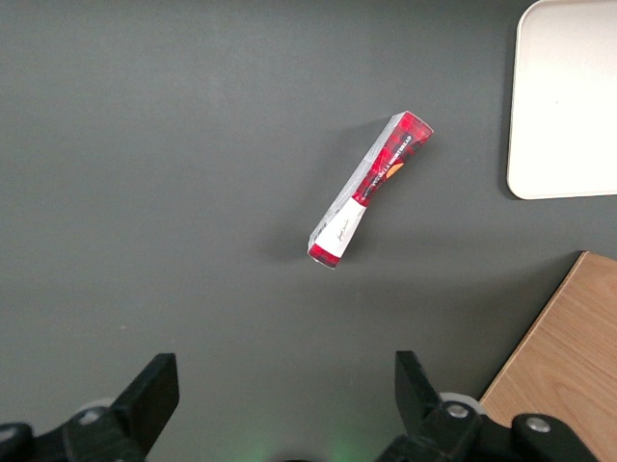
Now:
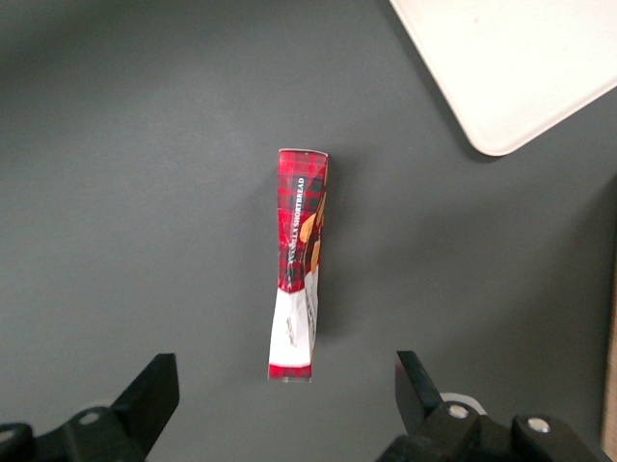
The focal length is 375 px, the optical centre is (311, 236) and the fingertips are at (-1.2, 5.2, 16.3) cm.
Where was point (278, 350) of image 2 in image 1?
[326, 236]
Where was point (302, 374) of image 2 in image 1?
[330, 262]
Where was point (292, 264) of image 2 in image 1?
[373, 186]
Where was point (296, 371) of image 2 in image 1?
[329, 257]
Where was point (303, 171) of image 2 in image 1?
[413, 133]
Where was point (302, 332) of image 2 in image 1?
[349, 234]
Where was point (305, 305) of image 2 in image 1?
[359, 218]
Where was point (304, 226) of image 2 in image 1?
[393, 167]
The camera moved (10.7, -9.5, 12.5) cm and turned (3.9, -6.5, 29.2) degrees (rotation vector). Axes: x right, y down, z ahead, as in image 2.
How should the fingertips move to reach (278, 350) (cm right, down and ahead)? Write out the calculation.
Match in image 1: (326, 236)
Lens distortion: small
With the camera's turn undone = (326, 236) rotated by (-3.9, 6.5, -29.2) degrees = (372, 242)
Disparity in y = 242 − 350 = -108 px
Pixels from centre = 242 − 236 = 6 px
Depth = (focal length × move down − pixels from centre × move ahead) / disparity = (375 × (-9.5) − 6 × 12.5) / (-108) = (-3562.5 − 75) / (-108) = -3637.5 / (-108) = 33.7 cm
Right of the camera ≈ -3.0 cm
Down from the camera ≈ 10.4 cm
Offset = (right, down, depth) − fingertips = (-3.0, 10.4, 33.7) − (-1.2, 5.2, 16.3) = (-1.8, 5.2, 17.4) cm
Between the fingers? no
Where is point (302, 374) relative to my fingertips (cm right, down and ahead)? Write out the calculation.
Match in image 1: (330, 262)
Lens distortion: small
With the camera's turn undone = (330, 262) rotated by (-3.9, 6.5, -29.2) degrees = (388, 264)
Disparity in y = 264 − 374 = -110 px
Pixels from centre = 264 − 236 = 28 px
Depth = (focal length × move down − pixels from centre × move ahead) / disparity = (375 × (-9.5) − 28 × 12.5) / (-110) = (-3562.5 − 350) / (-110) = -3912.5 / (-110) = 35.6 cm
Right of the camera = (x − centre x) × depth / focal length = (302 − 311) × 35.6 / 375 = -0.9 cm
Down from the camera = (y − centre y) × depth / focal length = (374 − 236) × 35.6 / 375 = 13.1 cm
Offset = (right, down, depth) − fingertips = (-0.9, 13.1, 35.6) − (-1.2, 5.2, 16.3) = (0.3, 7.9, 19.3) cm
Between the fingers? no
